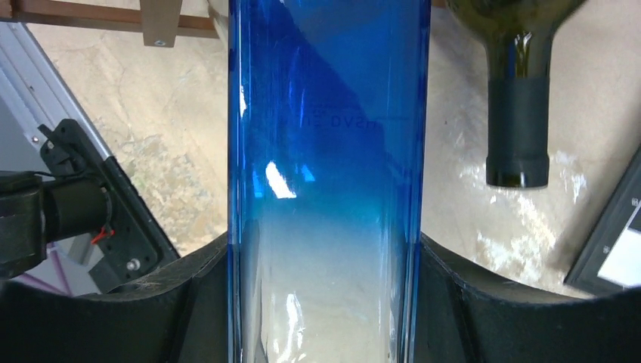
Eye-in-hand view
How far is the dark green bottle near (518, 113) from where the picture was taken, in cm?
Roughly 16.2 cm.

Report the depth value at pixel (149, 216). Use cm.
36.7 cm or so.

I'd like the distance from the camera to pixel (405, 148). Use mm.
98 mm.

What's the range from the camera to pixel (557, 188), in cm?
Its depth is about 24.0 cm.

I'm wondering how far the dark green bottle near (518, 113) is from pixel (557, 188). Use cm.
Estimated: 11.5 cm.

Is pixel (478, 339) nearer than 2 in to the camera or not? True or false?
False.

